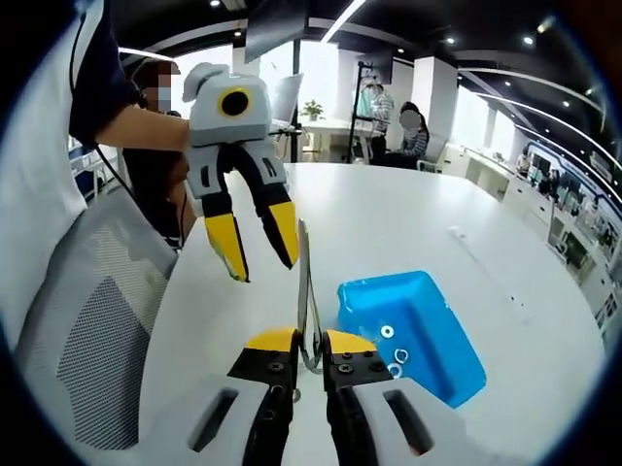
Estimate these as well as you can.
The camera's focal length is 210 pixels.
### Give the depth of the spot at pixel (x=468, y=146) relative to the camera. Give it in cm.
339.8

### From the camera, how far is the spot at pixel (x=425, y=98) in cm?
283.9

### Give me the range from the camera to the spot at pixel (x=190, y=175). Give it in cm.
14.3

